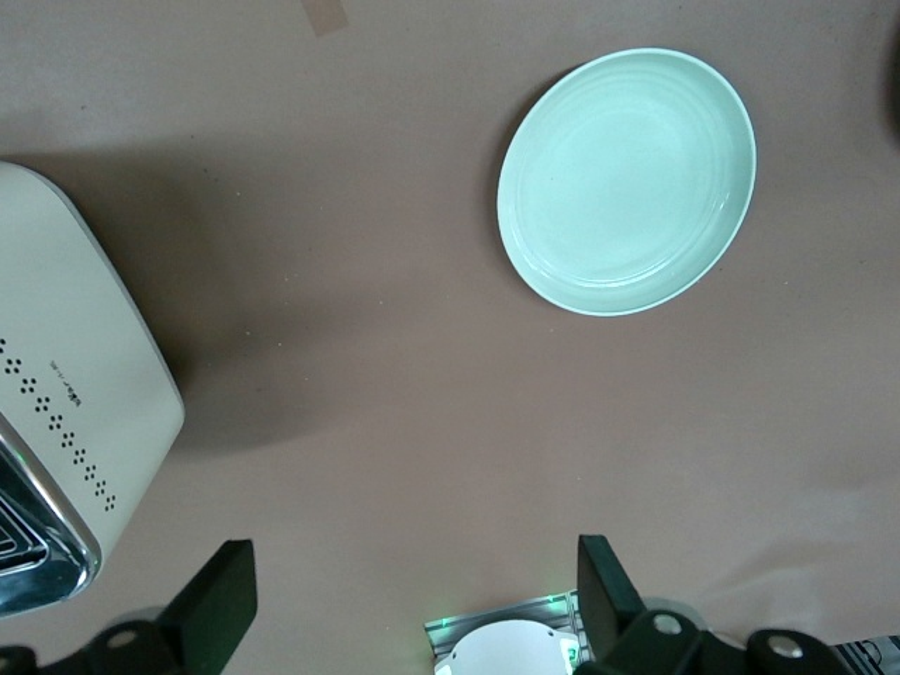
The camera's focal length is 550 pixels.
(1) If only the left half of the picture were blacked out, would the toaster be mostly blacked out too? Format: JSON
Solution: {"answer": "yes"}
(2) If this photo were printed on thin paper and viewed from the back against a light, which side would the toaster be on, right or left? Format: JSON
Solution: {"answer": "right"}
